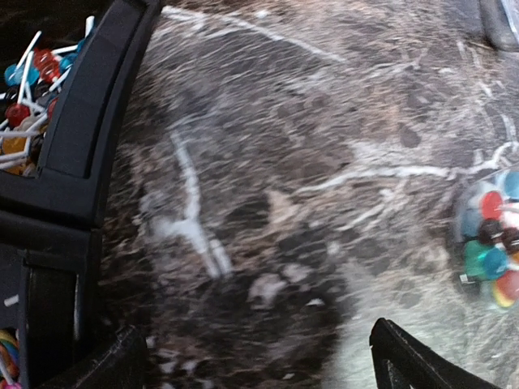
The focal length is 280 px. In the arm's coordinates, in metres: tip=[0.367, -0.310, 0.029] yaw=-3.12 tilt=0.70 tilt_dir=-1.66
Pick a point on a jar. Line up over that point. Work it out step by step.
Jar: at (491, 259)
Spot straight below the gripper: (256, 334)
Offset right in the image ≈ 0.110 m
Offset up in the image ≈ 0.023 m
Image right, in the arm's axes = (cos(yaw), sin(yaw)) = (cos(-3.12), sin(-3.12)) = (-1.000, -0.022)
Image up, in the arm's axes = (-sin(yaw), cos(yaw)) = (0.022, -1.000)
Move = offset right × image right + offset up × image up = 0.110 × (-1.000, -0.022) + 0.023 × (0.022, -1.000) = (-0.109, -0.025) m
New position = tip + move = (0.367, -0.310) + (-0.109, -0.025) = (0.258, -0.335) m
Length of the move = √((-0.109)² + (-0.025)²) = 0.112 m
Lined up before moving (within 0.02 m)? 0.112 ≥ 0.02, so no
